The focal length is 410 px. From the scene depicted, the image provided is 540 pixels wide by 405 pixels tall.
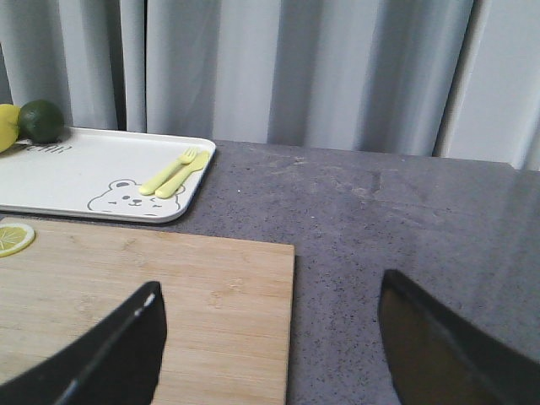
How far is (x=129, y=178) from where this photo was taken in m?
0.598

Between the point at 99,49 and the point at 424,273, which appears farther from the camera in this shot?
the point at 99,49

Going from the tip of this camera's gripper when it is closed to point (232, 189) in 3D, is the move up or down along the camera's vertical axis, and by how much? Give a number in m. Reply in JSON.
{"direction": "up", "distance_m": 0.037}

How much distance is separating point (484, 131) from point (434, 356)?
2.399 feet

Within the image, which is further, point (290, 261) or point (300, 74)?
point (300, 74)

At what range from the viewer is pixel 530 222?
1.845 ft

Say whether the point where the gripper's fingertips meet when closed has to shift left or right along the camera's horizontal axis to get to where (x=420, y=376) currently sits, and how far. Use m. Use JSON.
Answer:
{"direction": "right", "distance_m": 0.030}

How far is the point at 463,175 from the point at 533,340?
0.364m

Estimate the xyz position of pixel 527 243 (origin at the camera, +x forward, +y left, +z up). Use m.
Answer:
(0.514, -0.319, -0.062)

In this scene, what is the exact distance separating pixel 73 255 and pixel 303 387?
0.255m

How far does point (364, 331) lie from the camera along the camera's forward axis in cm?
37.0

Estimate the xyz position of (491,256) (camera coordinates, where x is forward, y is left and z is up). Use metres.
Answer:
(0.485, -0.259, -0.074)

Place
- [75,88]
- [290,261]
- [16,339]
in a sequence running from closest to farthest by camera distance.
[16,339] < [290,261] < [75,88]

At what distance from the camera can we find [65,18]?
70.3 cm

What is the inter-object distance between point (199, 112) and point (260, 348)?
1.845ft

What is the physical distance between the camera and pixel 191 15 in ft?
2.305

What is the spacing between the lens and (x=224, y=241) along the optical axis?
45.0 cm

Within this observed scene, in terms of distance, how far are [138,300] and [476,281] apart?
1.410 ft

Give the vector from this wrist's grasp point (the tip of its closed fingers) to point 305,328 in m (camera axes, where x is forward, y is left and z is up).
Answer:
(0.252, -0.030, -0.088)

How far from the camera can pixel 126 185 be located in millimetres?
578

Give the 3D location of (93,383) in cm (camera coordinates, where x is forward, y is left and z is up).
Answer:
(7.1, 2.9, -3.2)

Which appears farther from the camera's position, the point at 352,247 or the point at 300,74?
the point at 300,74

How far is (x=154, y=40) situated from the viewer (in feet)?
2.284

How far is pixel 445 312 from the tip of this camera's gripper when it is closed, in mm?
45

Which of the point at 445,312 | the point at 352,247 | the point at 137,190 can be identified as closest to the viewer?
the point at 445,312

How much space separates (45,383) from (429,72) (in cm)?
73.8

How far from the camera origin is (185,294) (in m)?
0.376
